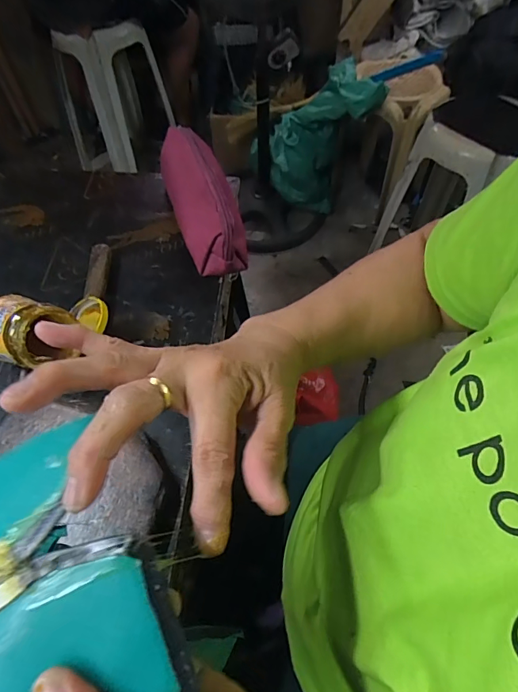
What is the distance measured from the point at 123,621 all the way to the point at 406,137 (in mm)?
1438

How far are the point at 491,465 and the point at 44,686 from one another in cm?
20.9

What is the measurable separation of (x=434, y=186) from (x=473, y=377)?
1.208 m

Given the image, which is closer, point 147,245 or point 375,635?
point 375,635

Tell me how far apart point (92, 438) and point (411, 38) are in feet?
5.753

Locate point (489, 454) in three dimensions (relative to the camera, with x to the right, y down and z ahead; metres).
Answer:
(0.109, 0.051, 0.196)

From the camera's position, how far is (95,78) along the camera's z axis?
145.3 cm

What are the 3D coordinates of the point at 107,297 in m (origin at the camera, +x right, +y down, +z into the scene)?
(-0.168, -0.053, 0.475)

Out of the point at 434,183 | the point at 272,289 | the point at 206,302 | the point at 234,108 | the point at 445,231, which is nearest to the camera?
the point at 445,231

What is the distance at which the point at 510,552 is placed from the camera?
0.187 metres

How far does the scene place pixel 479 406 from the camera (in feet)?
0.678

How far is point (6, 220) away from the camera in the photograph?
0.565 metres

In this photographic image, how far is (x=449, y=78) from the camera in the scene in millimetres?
1283

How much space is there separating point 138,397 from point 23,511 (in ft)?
0.243

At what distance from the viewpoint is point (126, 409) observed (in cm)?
18.5

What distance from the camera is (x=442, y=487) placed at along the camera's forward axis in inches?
8.25

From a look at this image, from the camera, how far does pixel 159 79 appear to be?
5.547 feet

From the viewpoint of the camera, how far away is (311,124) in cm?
135.1

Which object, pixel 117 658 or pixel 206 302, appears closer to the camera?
pixel 117 658

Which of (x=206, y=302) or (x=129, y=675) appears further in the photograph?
(x=206, y=302)

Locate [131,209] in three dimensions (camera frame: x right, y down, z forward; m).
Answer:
(-0.169, -0.180, 0.571)

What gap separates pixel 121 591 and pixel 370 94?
1323 millimetres

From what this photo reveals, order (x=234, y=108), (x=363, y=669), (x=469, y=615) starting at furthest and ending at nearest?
(x=234, y=108) → (x=363, y=669) → (x=469, y=615)
